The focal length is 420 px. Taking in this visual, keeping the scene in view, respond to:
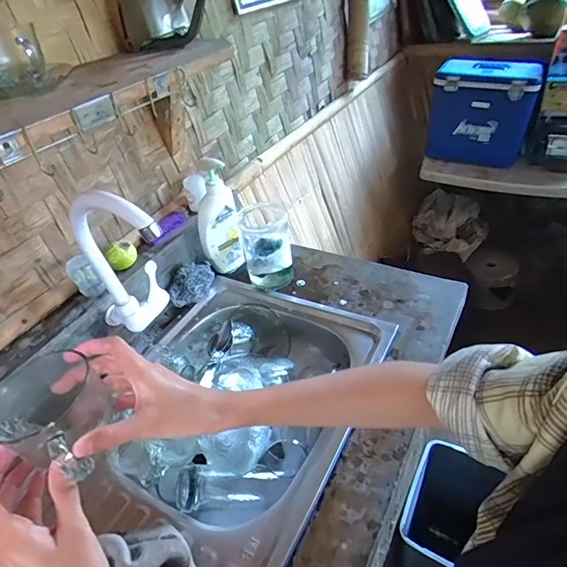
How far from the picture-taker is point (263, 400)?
359mm

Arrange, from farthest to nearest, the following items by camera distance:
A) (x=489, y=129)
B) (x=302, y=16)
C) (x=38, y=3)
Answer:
(x=489, y=129) → (x=302, y=16) → (x=38, y=3)

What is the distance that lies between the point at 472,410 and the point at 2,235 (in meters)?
0.691

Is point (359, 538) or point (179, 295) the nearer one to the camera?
point (359, 538)

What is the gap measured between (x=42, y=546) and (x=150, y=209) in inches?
27.76

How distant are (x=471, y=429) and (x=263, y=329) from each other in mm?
545

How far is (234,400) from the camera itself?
13.83 inches

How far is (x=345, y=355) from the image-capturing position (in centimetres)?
74.2

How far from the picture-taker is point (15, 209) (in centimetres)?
66.4

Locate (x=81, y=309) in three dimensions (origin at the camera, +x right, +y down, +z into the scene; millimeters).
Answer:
(-342, 44, 705)

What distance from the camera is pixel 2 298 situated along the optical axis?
66.5cm

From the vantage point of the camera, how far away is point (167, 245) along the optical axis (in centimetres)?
84.4

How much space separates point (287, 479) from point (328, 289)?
365 mm

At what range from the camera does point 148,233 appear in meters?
0.495

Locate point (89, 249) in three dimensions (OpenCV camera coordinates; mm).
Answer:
(-286, -50, 614)

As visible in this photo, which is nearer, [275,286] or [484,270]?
[275,286]

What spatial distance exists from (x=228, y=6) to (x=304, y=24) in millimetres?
390

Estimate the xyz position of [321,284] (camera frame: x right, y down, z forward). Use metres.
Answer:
(0.078, 0.002, 0.850)

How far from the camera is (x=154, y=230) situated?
495mm

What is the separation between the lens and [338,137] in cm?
151.7

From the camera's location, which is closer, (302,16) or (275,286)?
(275,286)

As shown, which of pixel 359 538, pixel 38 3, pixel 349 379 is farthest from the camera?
pixel 38 3

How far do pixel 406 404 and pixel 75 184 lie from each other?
0.668 meters
